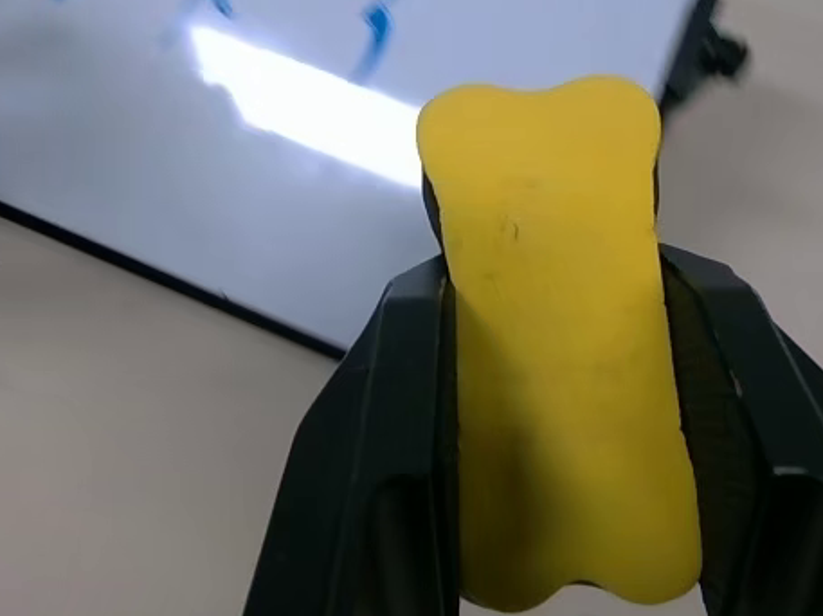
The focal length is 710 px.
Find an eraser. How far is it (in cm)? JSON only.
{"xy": [555, 341], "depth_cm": 8.4}
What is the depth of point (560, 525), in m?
0.077
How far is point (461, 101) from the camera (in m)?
0.099
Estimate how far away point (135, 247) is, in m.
0.215
